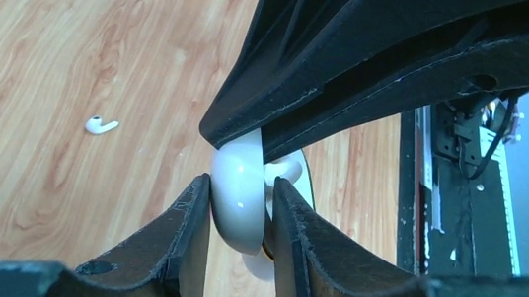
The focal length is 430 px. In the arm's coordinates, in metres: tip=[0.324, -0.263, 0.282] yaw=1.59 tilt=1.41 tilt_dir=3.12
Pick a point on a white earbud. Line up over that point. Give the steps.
White earbud: pixel (97, 126)
Going straight down, the gripper lands at: (241, 185)
Error right in the image ≈ -0.086 m
Error up in the image ≈ 0.159 m
Image right, in the arm's axes = (cos(yaw), sin(yaw)) = (cos(1.59), sin(1.59)) = (-0.019, 1.000)
Image up, in the arm's axes = (-sin(yaw), cos(yaw)) = (-1.000, -0.019)
Move = error right × image right + error up × image up = -0.086 × (-0.019, 1.000) + 0.159 × (-1.000, -0.019) = (-0.157, -0.089) m
New position = tip + move = (0.324, -0.263) + (-0.157, -0.089) = (0.167, -0.352) m
Distance to move = √((-0.157)² + (-0.089)²) = 0.180 m
Lined up before the move (within 0.02 m)? 0.180 ≥ 0.02, so no
